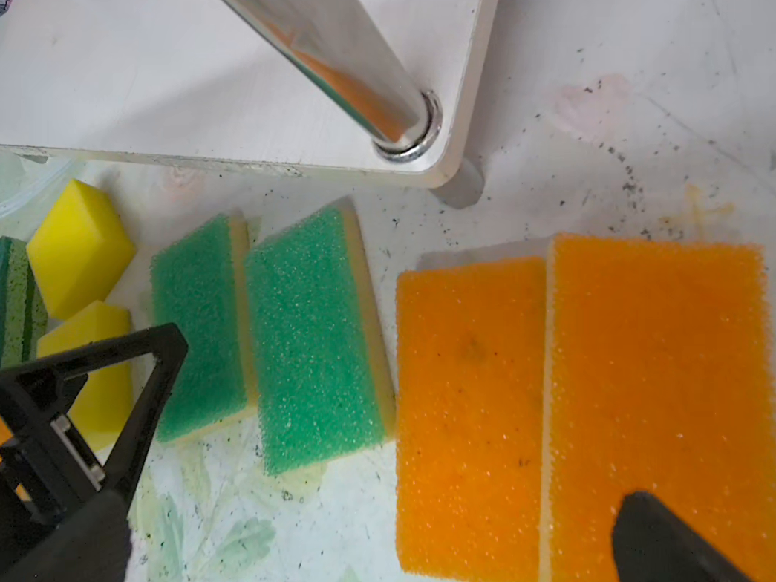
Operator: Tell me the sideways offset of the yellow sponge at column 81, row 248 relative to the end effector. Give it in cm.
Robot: 21.0 to the left
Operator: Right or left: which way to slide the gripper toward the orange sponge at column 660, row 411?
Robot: right
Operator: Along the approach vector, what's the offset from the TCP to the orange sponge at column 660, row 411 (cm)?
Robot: 5.9
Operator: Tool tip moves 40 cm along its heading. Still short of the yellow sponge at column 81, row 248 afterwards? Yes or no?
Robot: no
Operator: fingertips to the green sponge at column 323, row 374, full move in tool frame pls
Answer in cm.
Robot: 2.2 to the left / 8.1 down / 13.0 forward
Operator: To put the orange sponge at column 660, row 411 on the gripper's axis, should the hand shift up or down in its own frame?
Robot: down
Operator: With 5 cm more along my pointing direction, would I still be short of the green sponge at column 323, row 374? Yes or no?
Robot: yes
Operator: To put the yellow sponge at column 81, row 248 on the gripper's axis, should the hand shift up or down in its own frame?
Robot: down
